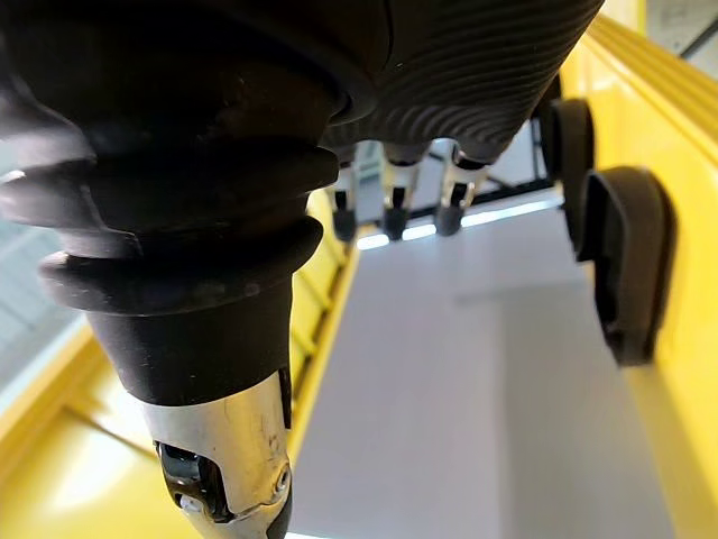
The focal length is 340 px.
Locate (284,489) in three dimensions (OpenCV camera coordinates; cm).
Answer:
(-1.8, 5.1, 8.4)

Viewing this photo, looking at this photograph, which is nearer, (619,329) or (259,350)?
(259,350)

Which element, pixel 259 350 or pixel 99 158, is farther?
pixel 259 350

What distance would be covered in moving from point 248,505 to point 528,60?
0.398ft

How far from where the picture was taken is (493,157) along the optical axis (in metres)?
0.118

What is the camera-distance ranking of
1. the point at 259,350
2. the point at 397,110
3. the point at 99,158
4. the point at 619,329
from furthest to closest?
the point at 619,329 > the point at 397,110 > the point at 259,350 > the point at 99,158

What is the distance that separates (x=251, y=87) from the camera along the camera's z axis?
0.048m

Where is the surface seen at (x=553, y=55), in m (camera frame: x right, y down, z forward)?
(0.044, -0.052, 0.077)

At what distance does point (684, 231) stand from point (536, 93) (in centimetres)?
26.8

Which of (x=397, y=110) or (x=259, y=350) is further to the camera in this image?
(x=397, y=110)

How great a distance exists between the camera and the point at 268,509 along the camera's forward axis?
8.1cm

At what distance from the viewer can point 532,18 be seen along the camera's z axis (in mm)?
67

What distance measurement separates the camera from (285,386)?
0.076 m

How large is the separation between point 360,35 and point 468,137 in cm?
5.8

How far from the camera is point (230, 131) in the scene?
0.050 m

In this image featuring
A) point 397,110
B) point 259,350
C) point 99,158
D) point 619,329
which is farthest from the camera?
point 619,329

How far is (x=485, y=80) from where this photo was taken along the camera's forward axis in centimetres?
8.3

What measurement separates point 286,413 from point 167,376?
0.029 meters

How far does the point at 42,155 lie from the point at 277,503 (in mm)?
84

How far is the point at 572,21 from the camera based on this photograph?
69 millimetres

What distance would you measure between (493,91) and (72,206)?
0.306 feet

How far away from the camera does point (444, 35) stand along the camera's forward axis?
0.067 metres

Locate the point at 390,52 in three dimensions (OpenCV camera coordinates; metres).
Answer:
(0.007, -0.046, 0.067)
